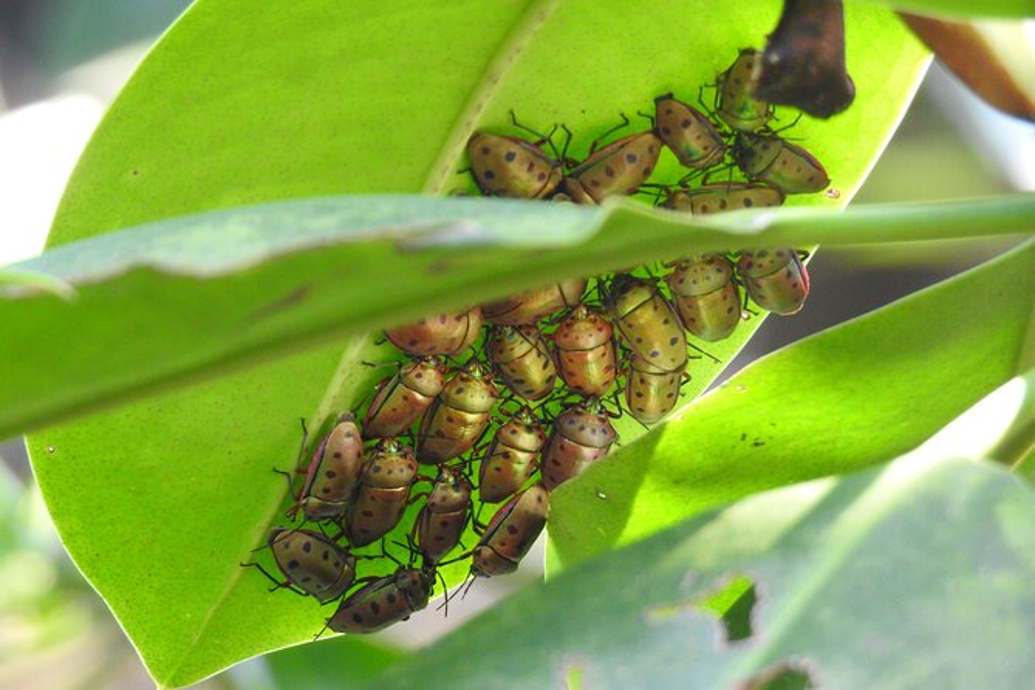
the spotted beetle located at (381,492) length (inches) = 0.6
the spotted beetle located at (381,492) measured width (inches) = 0.3
